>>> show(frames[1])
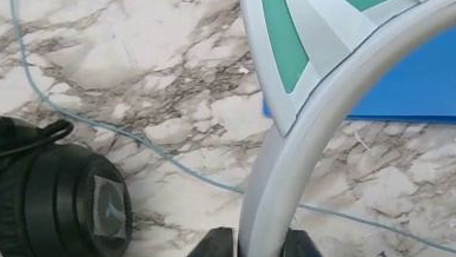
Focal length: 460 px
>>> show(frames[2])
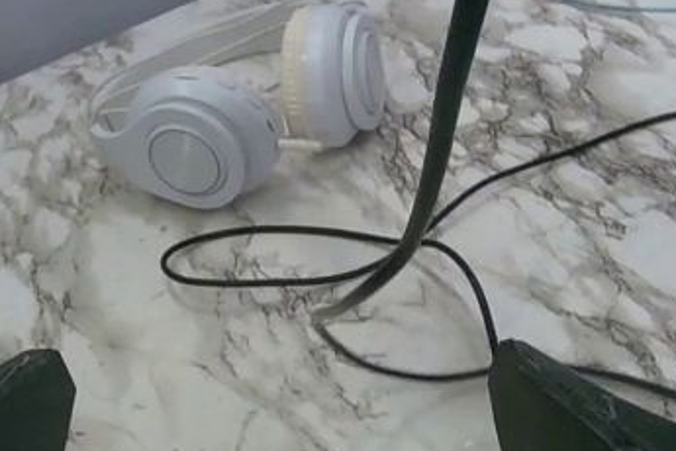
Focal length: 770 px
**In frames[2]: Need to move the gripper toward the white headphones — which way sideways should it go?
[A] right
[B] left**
B

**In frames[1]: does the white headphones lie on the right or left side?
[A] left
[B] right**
B

